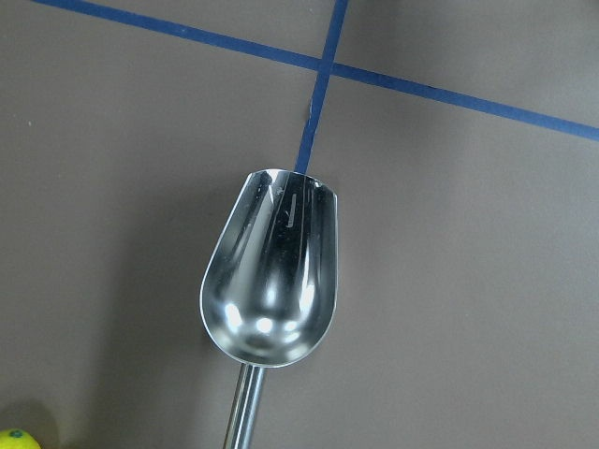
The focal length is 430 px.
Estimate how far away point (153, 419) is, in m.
0.348
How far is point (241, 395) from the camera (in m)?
0.323
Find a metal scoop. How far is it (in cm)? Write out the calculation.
Location: (269, 285)
Edge pixels: (200, 309), (333, 309)
Size in pixels = 333 - 200 = 133 px
Actual size ~ 9.7 cm
Distance = focal length * actual size / size in pixels = 430 * 9.7 / 133 = 31.4 cm
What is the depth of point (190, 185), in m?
0.349
